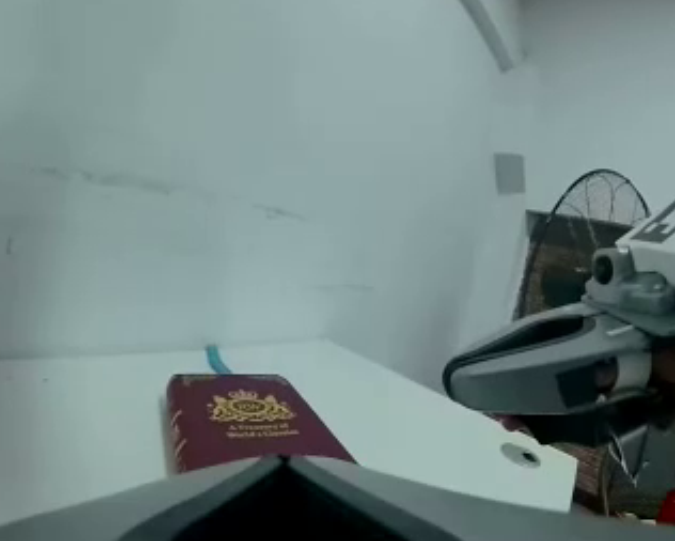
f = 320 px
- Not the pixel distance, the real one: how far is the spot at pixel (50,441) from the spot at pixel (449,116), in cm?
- roughly 135.5 centimeters
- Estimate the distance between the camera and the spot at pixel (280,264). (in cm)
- The camera is 66.6 centimeters from the spot at pixel (280,264).
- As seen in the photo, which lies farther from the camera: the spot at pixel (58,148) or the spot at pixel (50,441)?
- The farther one is the spot at pixel (58,148).
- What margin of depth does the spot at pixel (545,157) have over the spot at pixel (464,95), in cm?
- Looks like 32.3 centimeters.
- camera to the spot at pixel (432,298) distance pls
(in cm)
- 126.3 centimeters, roughly.
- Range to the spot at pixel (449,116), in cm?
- 112.6 centimeters.
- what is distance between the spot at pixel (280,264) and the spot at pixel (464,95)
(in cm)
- 106.1 centimeters or so.
